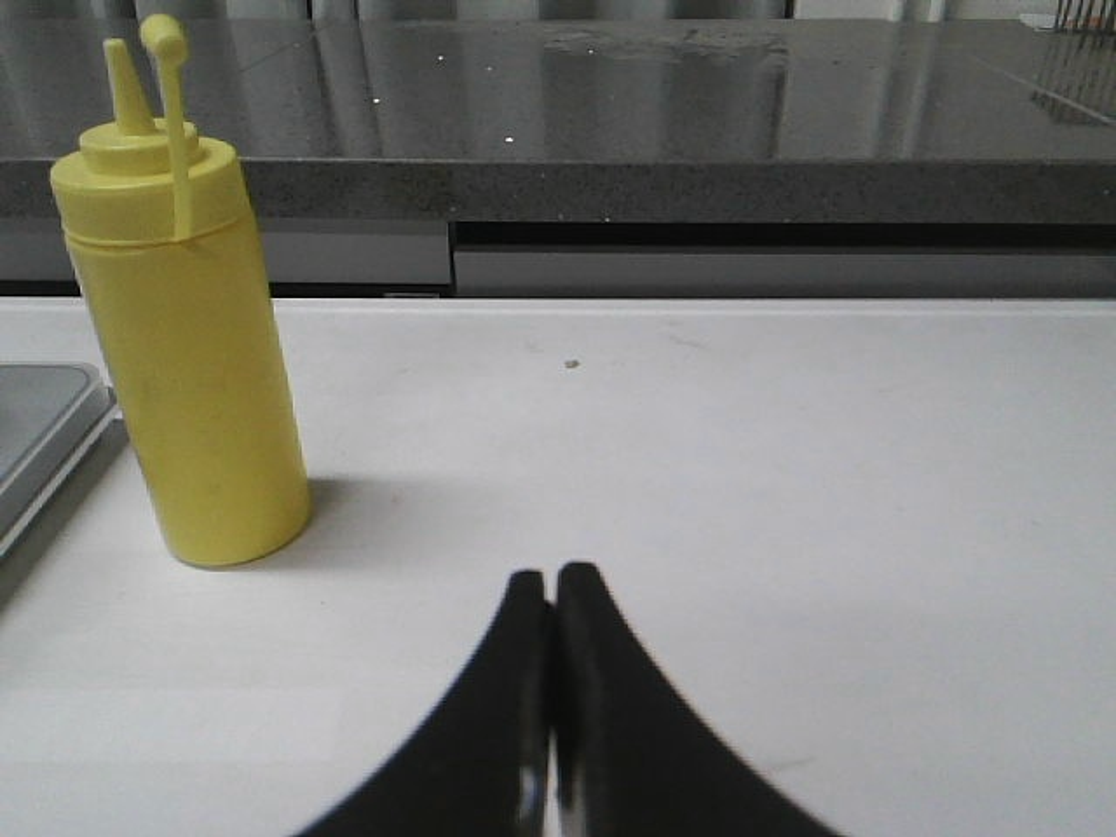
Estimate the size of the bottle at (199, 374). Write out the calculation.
True size ≈ 19.9 cm
Endpoints: (107, 41), (251, 558)
Size in pixels = √((251 - 107)² + (558 - 41)²) = 537 px
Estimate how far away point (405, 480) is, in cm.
41.2
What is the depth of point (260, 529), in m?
0.357
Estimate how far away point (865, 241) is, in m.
0.578
